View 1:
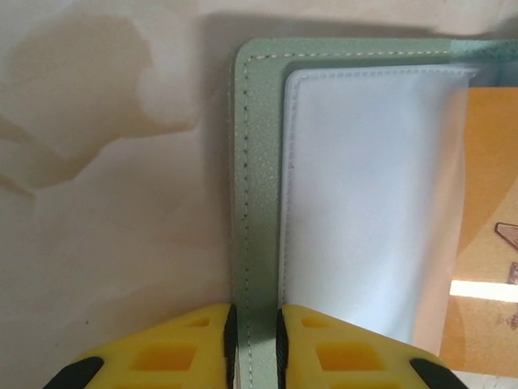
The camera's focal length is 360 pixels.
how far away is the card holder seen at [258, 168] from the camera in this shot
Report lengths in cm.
7.9 centimetres
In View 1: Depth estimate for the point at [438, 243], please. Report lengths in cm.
10.0 centimetres
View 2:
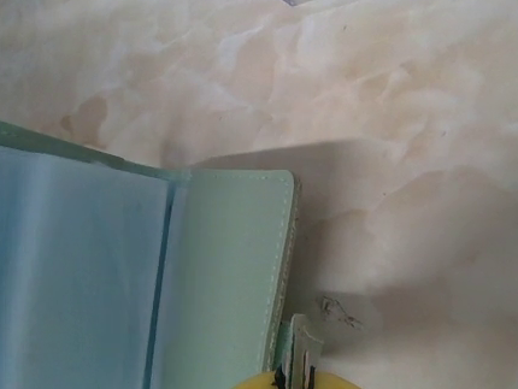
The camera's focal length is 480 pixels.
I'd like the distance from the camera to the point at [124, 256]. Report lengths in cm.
15.8 centimetres
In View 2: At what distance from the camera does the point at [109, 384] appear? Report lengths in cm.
15.5 centimetres
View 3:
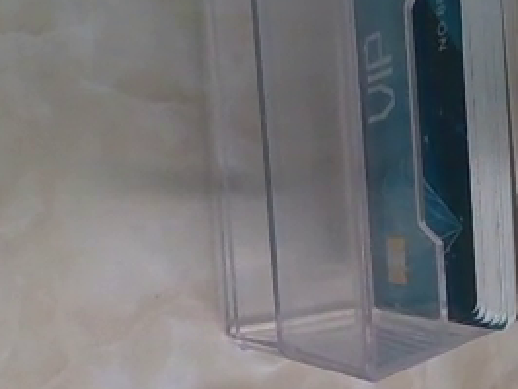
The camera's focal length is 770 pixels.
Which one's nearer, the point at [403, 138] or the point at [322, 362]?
The point at [403, 138]
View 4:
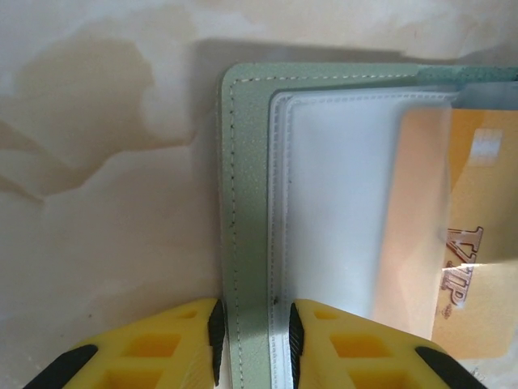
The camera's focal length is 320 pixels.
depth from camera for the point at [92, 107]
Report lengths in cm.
6.6 centimetres
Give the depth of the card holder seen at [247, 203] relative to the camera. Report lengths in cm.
8.1 centimetres
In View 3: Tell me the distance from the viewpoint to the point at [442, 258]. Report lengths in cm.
16.7 centimetres
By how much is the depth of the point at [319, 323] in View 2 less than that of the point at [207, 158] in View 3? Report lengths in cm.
5.9 centimetres
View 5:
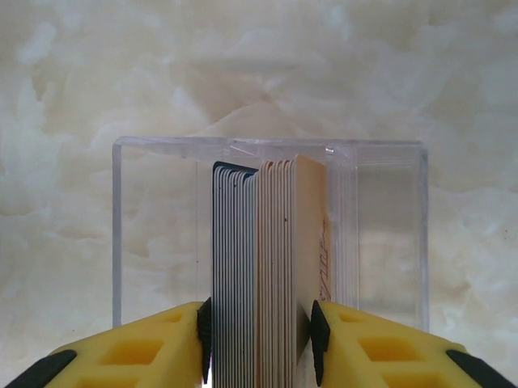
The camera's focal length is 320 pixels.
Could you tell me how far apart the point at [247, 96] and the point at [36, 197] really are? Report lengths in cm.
12.3 centimetres
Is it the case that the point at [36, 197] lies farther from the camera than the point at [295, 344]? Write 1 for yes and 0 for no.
1
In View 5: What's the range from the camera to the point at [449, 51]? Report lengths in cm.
15.1 centimetres
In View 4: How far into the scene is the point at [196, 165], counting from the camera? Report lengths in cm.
7.8 centimetres
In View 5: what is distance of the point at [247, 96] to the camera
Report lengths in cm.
15.8 centimetres
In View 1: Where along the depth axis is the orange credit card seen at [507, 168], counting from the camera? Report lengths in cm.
9.1 centimetres
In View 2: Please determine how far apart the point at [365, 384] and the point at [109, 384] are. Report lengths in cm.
8.4 centimetres
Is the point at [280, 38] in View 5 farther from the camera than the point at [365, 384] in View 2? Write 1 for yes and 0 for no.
1
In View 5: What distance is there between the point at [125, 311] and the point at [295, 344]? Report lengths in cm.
11.1 centimetres
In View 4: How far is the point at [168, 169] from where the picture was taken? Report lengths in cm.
7.6 centimetres
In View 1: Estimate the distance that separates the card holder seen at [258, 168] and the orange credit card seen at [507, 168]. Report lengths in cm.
6.4 centimetres
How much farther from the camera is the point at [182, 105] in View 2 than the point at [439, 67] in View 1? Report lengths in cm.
10.7 centimetres
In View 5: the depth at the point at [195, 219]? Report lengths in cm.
15.9 centimetres
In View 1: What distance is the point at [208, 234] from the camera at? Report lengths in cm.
8.5 centimetres
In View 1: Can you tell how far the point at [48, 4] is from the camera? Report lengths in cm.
6.2 centimetres
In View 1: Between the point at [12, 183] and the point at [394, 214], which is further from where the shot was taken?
The point at [394, 214]
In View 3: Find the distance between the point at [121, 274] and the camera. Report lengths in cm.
17.9 centimetres
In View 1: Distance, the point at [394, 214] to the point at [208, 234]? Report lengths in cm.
4.8 centimetres
